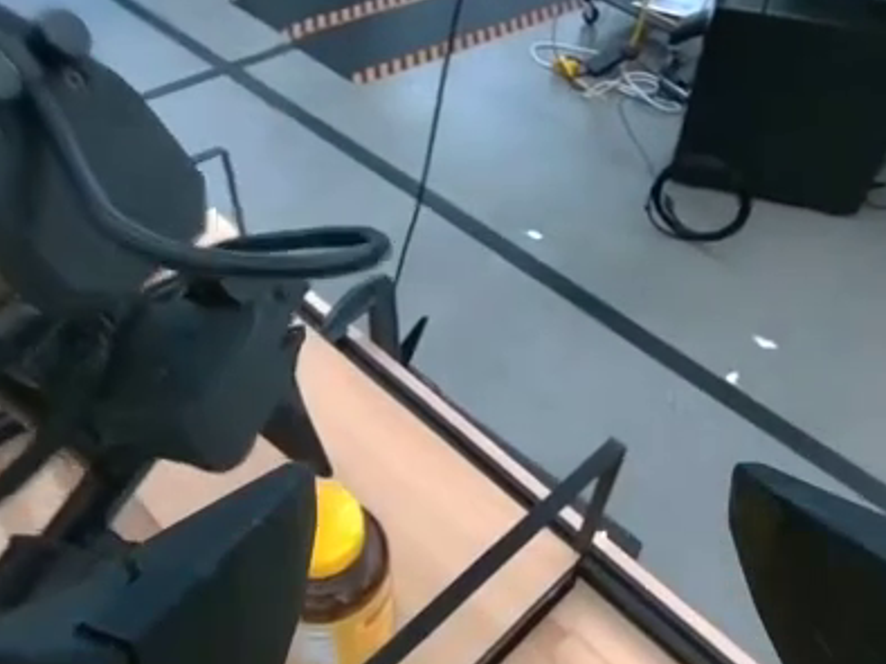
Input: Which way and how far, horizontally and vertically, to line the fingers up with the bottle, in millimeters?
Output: Left 72 mm, then down 213 mm
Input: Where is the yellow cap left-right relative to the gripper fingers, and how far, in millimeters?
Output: Left 71 mm
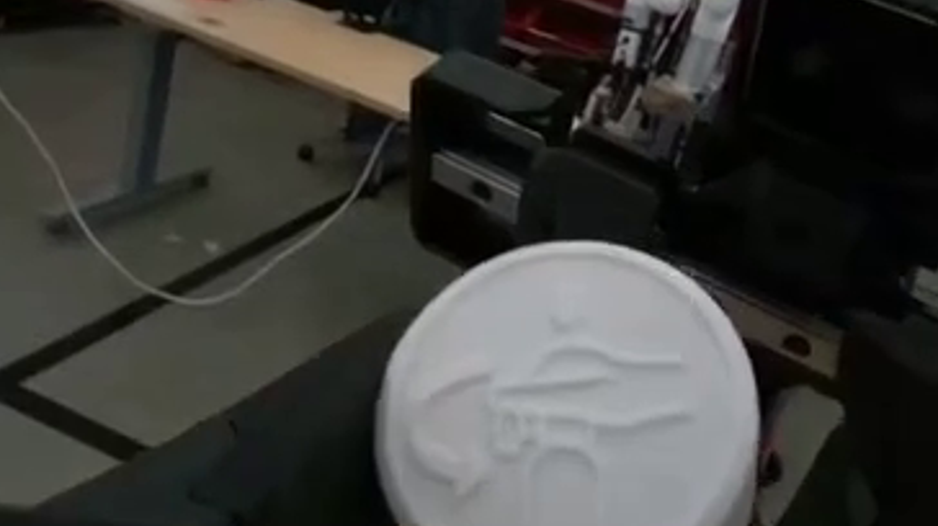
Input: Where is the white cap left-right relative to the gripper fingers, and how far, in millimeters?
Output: Left 10 mm
